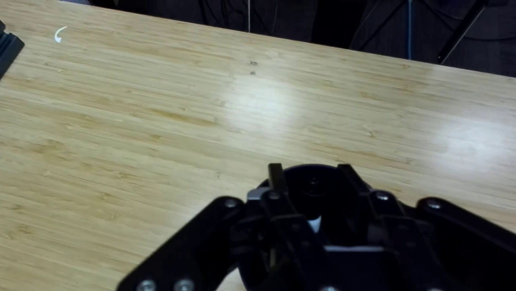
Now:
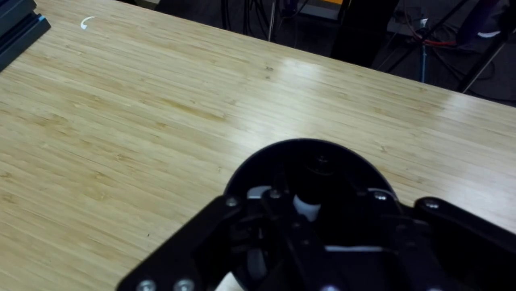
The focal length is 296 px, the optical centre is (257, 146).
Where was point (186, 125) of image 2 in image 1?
[180, 134]
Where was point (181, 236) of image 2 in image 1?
on the gripper
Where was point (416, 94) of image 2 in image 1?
[400, 73]
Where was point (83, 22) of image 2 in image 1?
[56, 35]
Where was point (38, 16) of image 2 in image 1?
[9, 35]
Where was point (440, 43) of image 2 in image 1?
out of view
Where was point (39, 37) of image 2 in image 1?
[16, 58]
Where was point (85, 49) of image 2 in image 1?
[65, 65]
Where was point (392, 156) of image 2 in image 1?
[380, 140]
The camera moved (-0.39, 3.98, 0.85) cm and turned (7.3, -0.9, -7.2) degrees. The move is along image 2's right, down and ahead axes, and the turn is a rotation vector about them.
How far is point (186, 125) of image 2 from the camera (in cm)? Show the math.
Match in image 1: (180, 134)
Lens distortion: small
With the camera's turn undone = (180, 134) rotated by (-7.3, 0.9, 7.2) degrees = (185, 162)
Parallax in y = 162 - 125 = 37 px
Pixels from centre = 162 - 146 = 16 px
Depth = (focal length · move down - pixels from centre · move ahead) / parallax = (296 · 3.98 - 16 · 0.85) / 37 = (1178.08 - 13.6) / 37 = 1164.48 / 37 = 31.5 cm
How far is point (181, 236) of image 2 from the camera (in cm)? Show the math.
Match in image 1: it moves with the camera, so can't triangulate
Estimated depth ≈ 9.8 cm
